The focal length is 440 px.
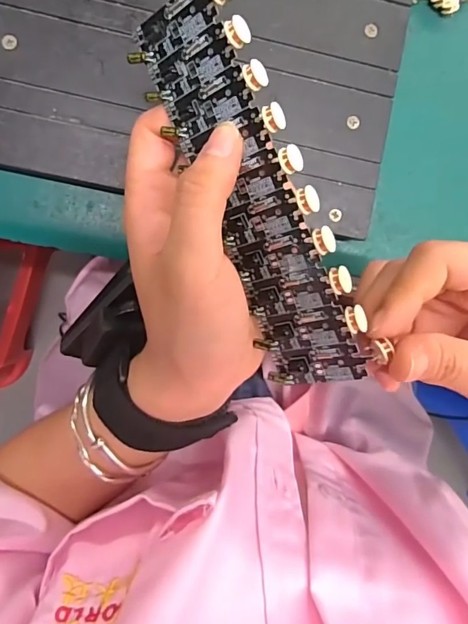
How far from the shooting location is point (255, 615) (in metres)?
0.200

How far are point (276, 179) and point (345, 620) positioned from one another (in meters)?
0.180

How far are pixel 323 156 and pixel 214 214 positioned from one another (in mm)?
118

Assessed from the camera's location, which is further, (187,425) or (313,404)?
(313,404)

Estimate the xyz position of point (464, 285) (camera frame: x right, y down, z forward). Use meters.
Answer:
(0.087, -0.012, 0.176)

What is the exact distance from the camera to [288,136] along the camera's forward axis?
23.1cm

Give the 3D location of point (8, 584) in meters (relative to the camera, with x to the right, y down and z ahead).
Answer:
(-0.103, 0.120, 0.219)

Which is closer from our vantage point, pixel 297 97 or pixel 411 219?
pixel 297 97

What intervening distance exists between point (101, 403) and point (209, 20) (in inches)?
6.48

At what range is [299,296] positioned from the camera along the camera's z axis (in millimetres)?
176

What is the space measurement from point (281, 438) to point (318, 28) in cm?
23.2

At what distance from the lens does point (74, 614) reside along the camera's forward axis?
184mm

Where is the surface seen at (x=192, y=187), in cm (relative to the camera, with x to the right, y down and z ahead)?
(-1.4, -4.3, 14.6)

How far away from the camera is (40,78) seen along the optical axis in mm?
207

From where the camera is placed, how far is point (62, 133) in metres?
0.213

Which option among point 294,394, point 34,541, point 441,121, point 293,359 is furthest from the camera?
point 294,394

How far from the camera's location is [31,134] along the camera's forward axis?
21.1 centimetres

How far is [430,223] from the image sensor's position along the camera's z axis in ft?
0.886

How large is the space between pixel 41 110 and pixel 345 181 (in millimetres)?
168

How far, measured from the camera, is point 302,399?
14.08 inches

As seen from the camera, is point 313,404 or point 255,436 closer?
point 255,436

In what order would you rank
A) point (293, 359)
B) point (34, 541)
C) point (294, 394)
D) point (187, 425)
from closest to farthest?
point (293, 359) < point (187, 425) < point (34, 541) < point (294, 394)

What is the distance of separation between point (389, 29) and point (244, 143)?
0.489ft
